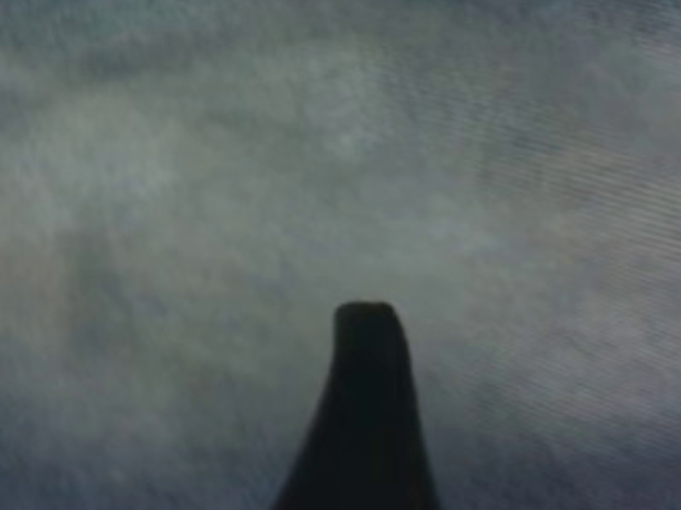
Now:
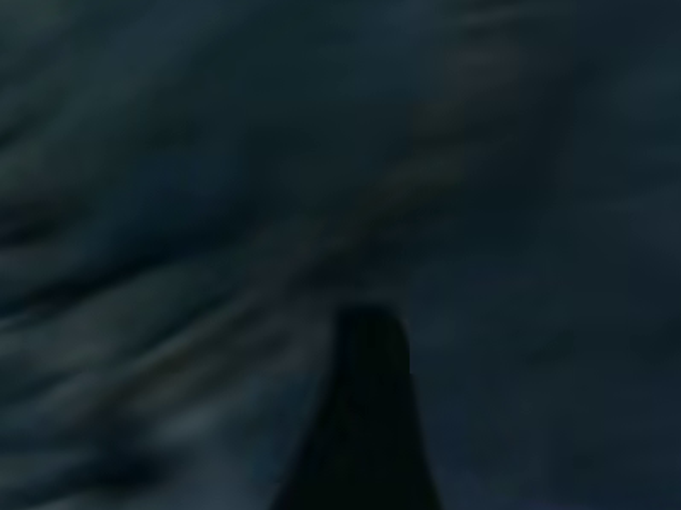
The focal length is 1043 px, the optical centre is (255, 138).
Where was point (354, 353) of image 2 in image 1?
on the gripper
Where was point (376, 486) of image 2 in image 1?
on the gripper
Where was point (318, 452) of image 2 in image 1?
on the gripper
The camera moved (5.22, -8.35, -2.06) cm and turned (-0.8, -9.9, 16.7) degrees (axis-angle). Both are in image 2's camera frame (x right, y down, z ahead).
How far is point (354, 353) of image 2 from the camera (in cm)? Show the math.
Same point in image 1: it moves with the camera, so can't triangulate
Depth ≈ 11.1 cm
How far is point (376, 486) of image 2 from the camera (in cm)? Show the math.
Same point in image 1: it moves with the camera, so can't triangulate
Depth ≈ 8.7 cm
